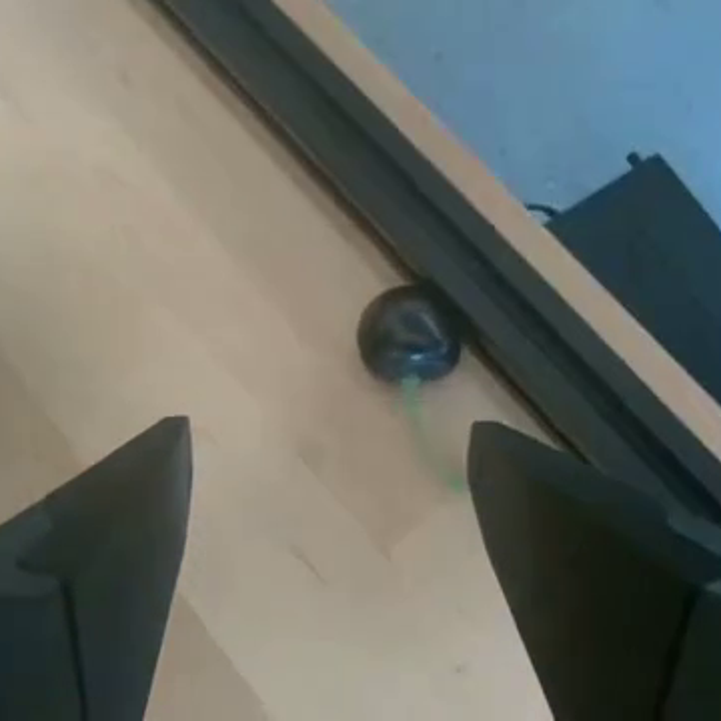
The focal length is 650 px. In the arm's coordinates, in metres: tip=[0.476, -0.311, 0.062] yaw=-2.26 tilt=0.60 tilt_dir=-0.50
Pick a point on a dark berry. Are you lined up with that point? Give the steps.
Dark berry: at (407, 335)
Going straight down, the gripper lands at: (337, 482)
Gap right in the picture: about 0.018 m
Gap up in the picture: about 0.034 m
Picture right, in the arm's axes = (cos(yaw), sin(yaw)) = (cos(-2.26), sin(-2.26)) = (-0.636, -0.772)
Picture up, in the arm's axes = (-sin(yaw), cos(yaw)) = (0.772, -0.636)
Move = gap right * picture right + gap up * picture up = 0.018 * (-0.636, -0.772) + 0.034 * (0.772, -0.636) = (0.015, -0.036) m
Goal = tip + move = (0.476, -0.311) + (0.015, -0.036) = (0.491, -0.347) m
Length of the move = sqrt(0.015^2 + (-0.036)^2) = 0.039 m
Lined up (within 0.02 m)? 0.039 >= 0.02, so no
